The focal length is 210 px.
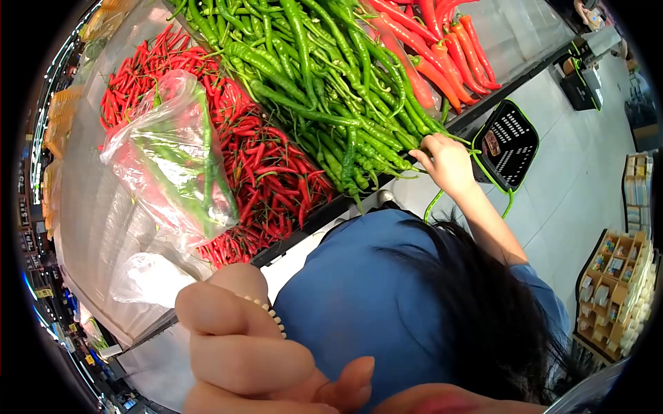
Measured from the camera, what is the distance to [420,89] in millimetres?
390

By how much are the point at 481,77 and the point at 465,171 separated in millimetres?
313

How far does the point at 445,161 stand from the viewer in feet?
1.011

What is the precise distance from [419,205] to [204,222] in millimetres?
1213

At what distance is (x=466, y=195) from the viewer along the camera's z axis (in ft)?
0.999

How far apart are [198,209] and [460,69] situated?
2.048 ft

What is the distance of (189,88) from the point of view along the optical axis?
24.6 cm

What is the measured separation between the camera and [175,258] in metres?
0.480

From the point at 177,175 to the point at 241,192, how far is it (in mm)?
148

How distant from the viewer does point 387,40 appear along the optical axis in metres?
0.345

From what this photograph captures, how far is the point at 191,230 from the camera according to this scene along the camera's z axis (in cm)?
33.7

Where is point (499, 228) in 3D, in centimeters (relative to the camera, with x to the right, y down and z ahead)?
(26.8, 4.8, 28.5)

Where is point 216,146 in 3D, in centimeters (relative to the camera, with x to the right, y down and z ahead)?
(-21.7, -9.4, 31.3)

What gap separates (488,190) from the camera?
3.623ft

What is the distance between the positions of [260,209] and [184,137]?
20.4cm

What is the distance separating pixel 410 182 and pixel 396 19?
1068mm

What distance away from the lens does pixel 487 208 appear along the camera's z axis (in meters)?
0.297

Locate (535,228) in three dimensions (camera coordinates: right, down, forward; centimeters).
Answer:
(148.0, 21.3, 109.9)
